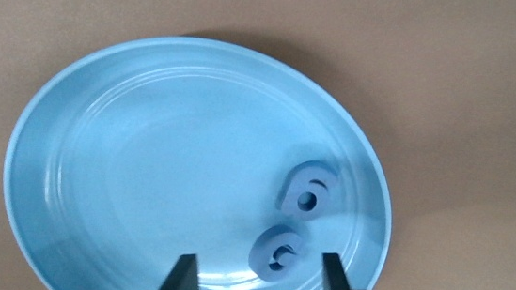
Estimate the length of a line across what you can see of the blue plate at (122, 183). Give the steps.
Physical size ≈ 19.2 cm
Edge pixels: (19, 120), (380, 273)
Size in pixels = √((380 − 19)² + (273 − 120)²) = 392 px
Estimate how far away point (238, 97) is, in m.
0.181
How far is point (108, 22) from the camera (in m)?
0.177
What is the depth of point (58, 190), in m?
0.197
